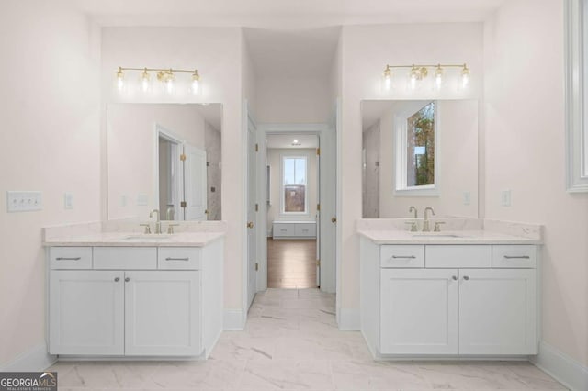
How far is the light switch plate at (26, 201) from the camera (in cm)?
225.8
